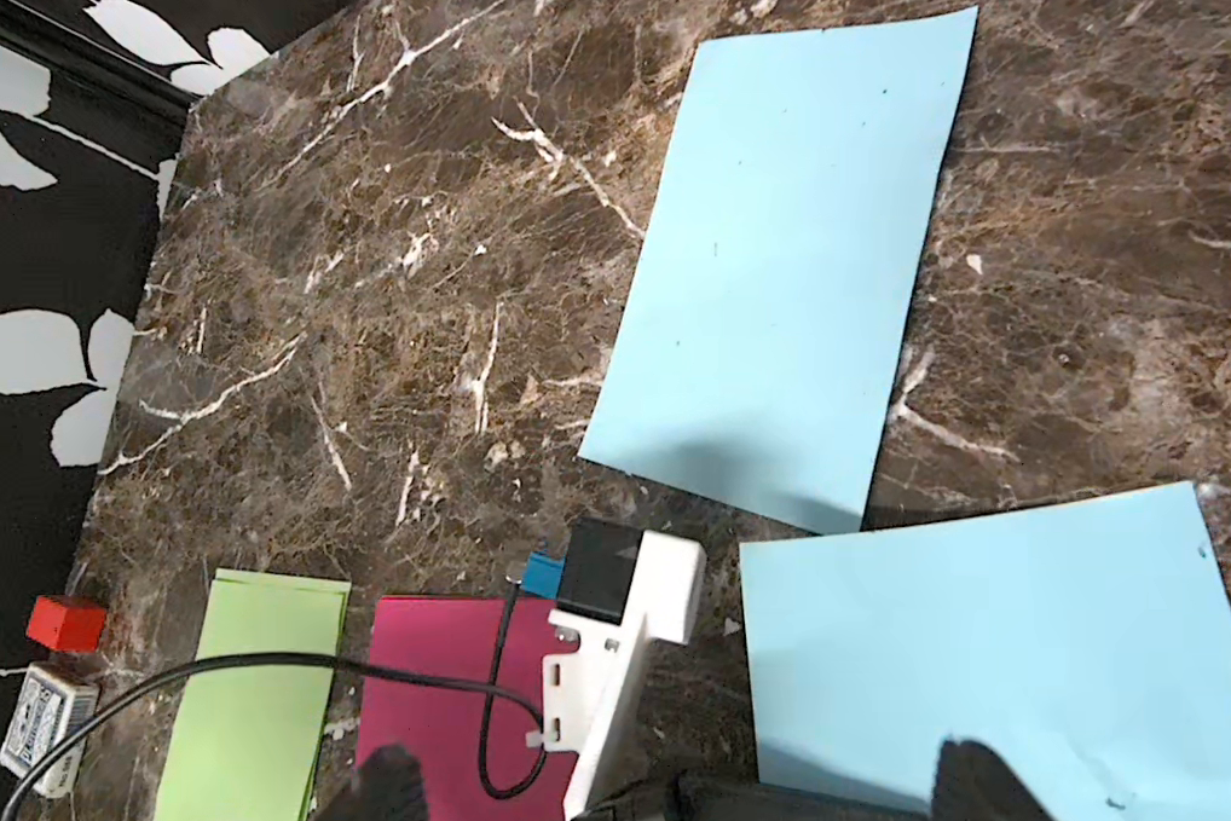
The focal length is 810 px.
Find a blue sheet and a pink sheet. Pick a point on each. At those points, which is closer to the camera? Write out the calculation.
Blue sheet: at (780, 256), depth ≈ 36.2 cm
Pink sheet: at (433, 635), depth ≈ 41.0 cm
Compare the depths: 36.2 < 41.0
Closer: blue sheet
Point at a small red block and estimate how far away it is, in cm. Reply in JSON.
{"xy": [70, 619], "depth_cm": 59.9}
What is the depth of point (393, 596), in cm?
43.5
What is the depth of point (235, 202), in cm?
69.2
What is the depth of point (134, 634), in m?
0.583
